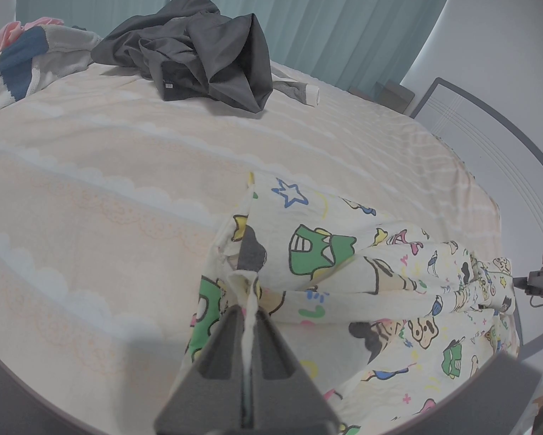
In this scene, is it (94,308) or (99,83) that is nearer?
(94,308)

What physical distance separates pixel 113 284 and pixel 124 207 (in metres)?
0.050

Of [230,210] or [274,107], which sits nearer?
[230,210]

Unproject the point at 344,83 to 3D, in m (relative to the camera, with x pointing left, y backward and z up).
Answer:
(-0.611, -1.226, 1.047)

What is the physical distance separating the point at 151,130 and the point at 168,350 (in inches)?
7.17

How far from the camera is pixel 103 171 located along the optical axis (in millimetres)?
101

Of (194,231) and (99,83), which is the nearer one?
(194,231)

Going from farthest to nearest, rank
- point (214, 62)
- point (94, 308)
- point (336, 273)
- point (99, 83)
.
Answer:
1. point (99, 83)
2. point (214, 62)
3. point (336, 273)
4. point (94, 308)

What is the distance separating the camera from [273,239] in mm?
102

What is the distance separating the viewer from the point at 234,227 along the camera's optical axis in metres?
0.101

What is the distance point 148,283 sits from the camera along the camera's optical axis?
0.258 ft

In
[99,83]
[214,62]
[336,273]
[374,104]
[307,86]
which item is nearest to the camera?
[336,273]

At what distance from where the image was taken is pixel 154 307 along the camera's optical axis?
74 mm

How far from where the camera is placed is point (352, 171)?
23.9 cm

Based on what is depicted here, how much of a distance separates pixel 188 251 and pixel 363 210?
13.3 cm

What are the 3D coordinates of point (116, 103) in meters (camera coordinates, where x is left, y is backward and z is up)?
(0.185, -0.153, 0.141)

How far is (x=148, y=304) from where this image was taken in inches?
2.88

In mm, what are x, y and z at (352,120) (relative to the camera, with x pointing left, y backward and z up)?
(-229, -457, 263)

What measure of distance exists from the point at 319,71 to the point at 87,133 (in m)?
1.491

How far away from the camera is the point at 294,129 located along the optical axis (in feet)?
0.835

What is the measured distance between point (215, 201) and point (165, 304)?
0.247ft

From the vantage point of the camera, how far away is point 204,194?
126 mm

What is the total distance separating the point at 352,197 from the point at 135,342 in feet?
0.724
